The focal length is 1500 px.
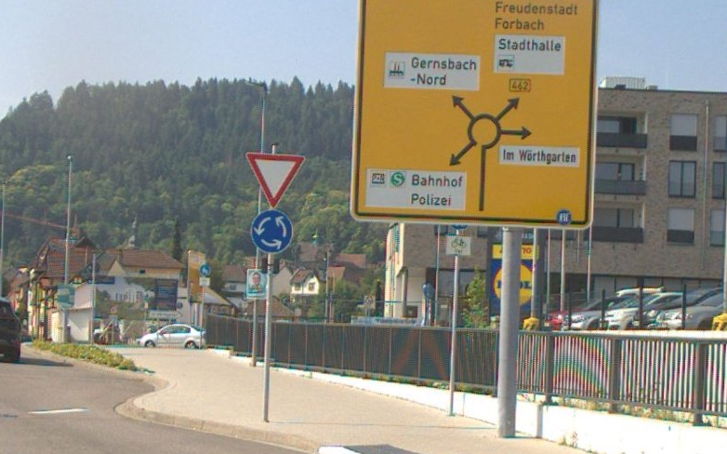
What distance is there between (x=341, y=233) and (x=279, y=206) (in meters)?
2.06

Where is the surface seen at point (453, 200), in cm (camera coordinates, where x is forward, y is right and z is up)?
(1943, 115, 32)

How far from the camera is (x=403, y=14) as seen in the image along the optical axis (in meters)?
19.6

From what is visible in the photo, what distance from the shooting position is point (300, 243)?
2136 cm

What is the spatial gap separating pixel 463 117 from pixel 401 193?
1.22 m

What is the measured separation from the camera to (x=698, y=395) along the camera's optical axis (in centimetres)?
1483

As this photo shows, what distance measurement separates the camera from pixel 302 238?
19.4 meters

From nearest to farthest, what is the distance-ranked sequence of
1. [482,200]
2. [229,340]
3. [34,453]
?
1. [34,453]
2. [482,200]
3. [229,340]

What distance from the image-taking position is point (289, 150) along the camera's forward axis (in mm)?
21459

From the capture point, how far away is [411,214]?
1949 cm

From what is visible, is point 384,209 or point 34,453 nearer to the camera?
point 34,453

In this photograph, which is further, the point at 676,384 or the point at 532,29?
the point at 532,29

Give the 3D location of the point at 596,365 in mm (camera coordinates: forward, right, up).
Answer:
(17967, 2800, -1578)

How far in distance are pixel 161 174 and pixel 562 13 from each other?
5.86m

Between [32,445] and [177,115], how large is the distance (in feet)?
18.4

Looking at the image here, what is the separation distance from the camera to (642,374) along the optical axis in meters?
16.5

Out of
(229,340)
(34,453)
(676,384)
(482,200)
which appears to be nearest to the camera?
(676,384)

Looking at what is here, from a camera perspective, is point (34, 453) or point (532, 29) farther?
point (532, 29)

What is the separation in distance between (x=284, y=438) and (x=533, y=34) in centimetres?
588

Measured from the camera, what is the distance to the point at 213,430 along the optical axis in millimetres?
20552

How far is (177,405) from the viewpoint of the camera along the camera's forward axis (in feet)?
77.7

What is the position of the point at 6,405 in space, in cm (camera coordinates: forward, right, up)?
(2430, -582, -275)

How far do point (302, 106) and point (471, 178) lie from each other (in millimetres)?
2364
